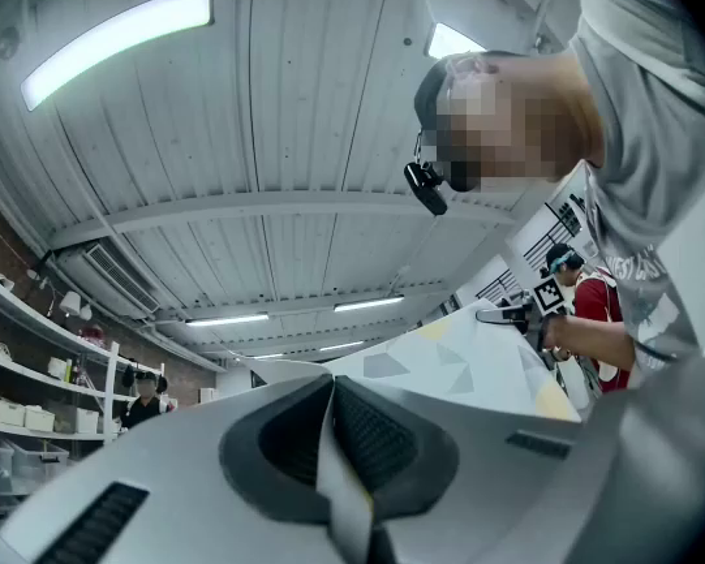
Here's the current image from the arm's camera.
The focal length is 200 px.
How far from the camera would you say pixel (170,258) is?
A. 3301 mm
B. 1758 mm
B. 1758 mm
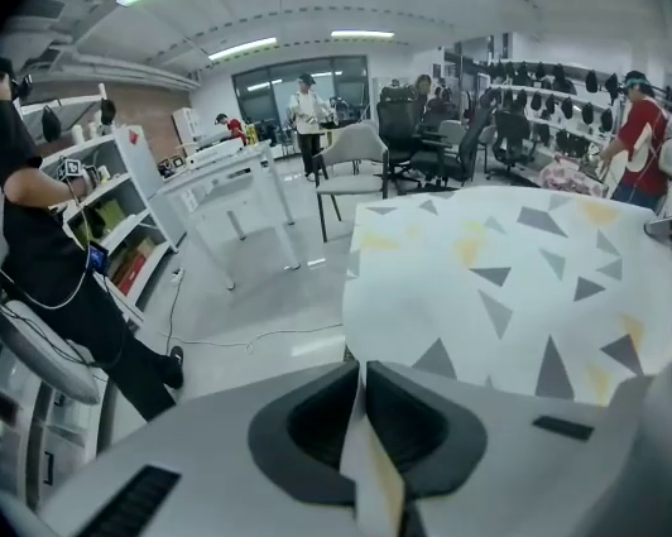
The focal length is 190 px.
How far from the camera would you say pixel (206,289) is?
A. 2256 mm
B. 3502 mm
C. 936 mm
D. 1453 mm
D. 1453 mm
